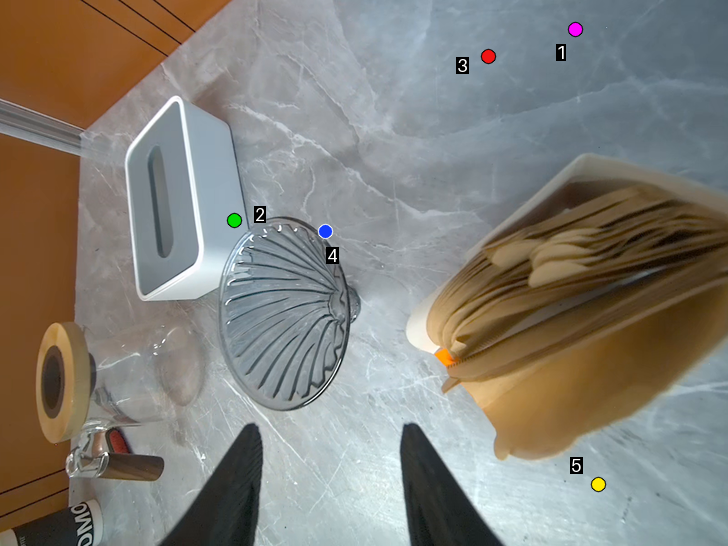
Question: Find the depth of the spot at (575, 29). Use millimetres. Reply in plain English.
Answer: Approximately 194 millimetres.

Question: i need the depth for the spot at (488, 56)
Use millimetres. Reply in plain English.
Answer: Looks like 216 millimetres.

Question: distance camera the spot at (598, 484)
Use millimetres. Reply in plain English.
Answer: I'd say 183 millimetres.

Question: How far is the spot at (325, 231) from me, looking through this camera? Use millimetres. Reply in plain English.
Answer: Estimated at 273 millimetres.

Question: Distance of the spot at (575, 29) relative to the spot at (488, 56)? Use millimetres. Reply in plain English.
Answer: Straight line: 47 millimetres.

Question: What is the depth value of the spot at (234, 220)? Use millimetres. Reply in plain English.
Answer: 300 millimetres.

